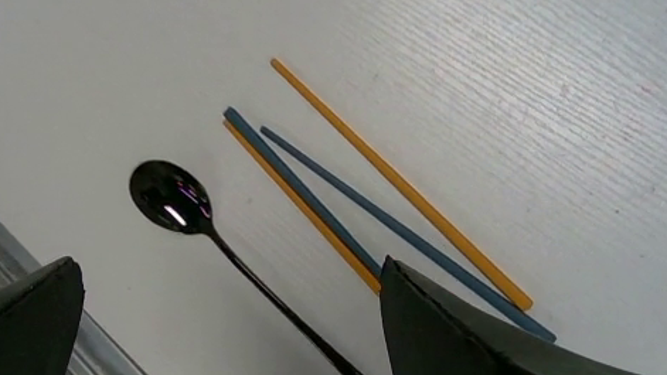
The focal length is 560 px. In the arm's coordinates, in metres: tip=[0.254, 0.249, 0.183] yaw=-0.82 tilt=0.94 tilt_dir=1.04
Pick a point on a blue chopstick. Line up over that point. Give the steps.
Blue chopstick: at (409, 235)
Going straight down, the gripper lands at: (354, 240)
Error right in the picture ≈ 0.029 m
Error up in the picture ≈ 0.003 m
Picture right, in the arm's axes = (cos(yaw), sin(yaw)) = (cos(-0.82), sin(-0.82)) = (0.682, -0.731)
Picture up, in the arm's axes = (-sin(yaw), cos(yaw)) = (0.731, 0.682)
Move = error right × picture right + error up × picture up = 0.029 × (0.682, -0.731) + 0.003 × (0.731, 0.682) = (0.022, -0.019) m
Target = tip + move = (0.254, 0.249) + (0.022, -0.019) = (0.276, 0.230) m
Distance to move = √(0.022² + (-0.019)²) = 0.029 m
Lined up before the move (within 0.02 m)? 0.029 ≥ 0.02, so no
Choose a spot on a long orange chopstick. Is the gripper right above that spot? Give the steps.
Long orange chopstick: at (510, 289)
Going straight down, the gripper lands at: (354, 240)
Error right in the picture ≈ 0.079 m
Error up in the picture ≈ -0.023 m
Picture right, in the arm's axes = (cos(yaw), sin(yaw)) = (cos(-0.82), sin(-0.82)) = (0.682, -0.731)
Picture up, in the arm's axes = (-sin(yaw), cos(yaw)) = (0.731, 0.682)
Move = error right × picture right + error up × picture up = 0.079 × (0.682, -0.731) + (-0.023) × (0.731, 0.682) = (0.037, -0.073) m
Target = tip + move = (0.254, 0.249) + (0.037, -0.073) = (0.291, 0.176) m
Distance to move = √(0.037² + (-0.073)²) = 0.082 m
Lined up (within 0.02 m)? 0.082 ≥ 0.02, so no
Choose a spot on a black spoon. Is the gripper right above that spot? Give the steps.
Black spoon: at (166, 193)
Going straight down, the gripper lands at: (354, 240)
Error right in the picture ≈ -0.108 m
Error up in the picture ≈ 0.025 m
Picture right, in the arm's axes = (cos(yaw), sin(yaw)) = (cos(-0.82), sin(-0.82)) = (0.682, -0.731)
Picture up, in the arm's axes = (-sin(yaw), cos(yaw)) = (0.731, 0.682)
Move = error right × picture right + error up × picture up = -0.108 × (0.682, -0.731) + 0.025 × (0.731, 0.682) = (-0.055, 0.096) m
Target = tip + move = (0.254, 0.249) + (-0.055, 0.096) = (0.199, 0.345) m
Distance to move = √((-0.055)² + 0.096²) = 0.111 m
Lined up (within 0.02 m)? 0.111 ≥ 0.02, so no
